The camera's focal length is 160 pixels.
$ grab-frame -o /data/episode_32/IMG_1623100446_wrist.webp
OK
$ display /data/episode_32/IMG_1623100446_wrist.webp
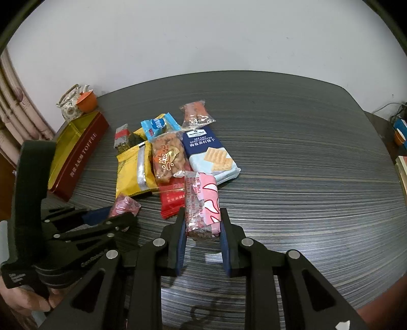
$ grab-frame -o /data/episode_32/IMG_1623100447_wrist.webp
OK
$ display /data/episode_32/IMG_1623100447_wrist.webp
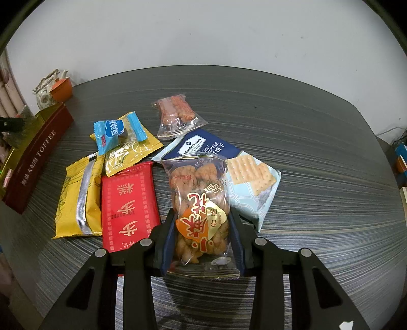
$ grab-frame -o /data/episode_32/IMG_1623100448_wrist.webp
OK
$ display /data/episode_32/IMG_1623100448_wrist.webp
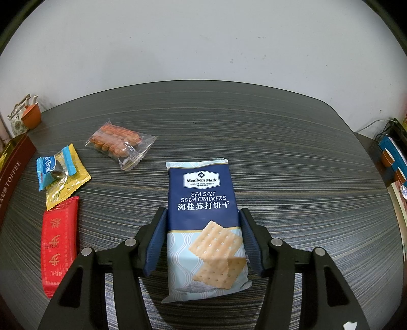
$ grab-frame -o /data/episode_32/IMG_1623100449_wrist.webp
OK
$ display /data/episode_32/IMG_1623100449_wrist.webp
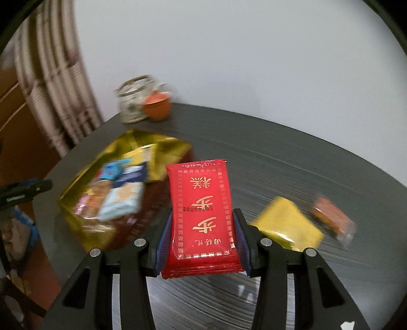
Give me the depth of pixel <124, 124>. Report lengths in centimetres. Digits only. 46.3
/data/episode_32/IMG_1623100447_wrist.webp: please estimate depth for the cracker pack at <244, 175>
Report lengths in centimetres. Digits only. 12.8
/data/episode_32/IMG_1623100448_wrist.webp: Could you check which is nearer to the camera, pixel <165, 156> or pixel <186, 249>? pixel <186, 249>
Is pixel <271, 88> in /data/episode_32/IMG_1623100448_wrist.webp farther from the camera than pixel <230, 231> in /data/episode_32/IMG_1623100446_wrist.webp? yes
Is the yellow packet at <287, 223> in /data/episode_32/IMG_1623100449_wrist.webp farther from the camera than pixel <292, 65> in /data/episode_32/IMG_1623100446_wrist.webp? no
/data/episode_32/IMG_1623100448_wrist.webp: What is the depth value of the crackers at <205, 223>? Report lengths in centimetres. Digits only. 10.2
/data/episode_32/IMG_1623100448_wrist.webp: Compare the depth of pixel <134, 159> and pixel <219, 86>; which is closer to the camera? pixel <134, 159>
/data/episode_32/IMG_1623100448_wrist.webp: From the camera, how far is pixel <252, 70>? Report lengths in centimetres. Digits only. 30.0
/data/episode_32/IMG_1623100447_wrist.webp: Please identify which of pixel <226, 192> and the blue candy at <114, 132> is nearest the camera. pixel <226, 192>
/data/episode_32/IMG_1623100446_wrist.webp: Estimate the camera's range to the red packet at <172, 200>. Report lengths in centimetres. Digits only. 18.5
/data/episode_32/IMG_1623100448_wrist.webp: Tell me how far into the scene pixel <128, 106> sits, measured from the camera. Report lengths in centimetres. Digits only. 25.8
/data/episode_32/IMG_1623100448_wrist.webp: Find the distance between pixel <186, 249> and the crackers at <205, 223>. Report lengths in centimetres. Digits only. 2.2
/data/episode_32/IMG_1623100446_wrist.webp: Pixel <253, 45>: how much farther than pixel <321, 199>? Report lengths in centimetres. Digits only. 15.4
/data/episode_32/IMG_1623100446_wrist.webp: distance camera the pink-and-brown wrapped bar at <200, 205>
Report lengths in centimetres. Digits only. 10.4
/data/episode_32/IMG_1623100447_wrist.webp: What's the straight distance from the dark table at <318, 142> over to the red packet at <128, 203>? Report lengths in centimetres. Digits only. 24.9
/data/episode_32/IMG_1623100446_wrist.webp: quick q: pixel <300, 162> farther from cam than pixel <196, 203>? yes
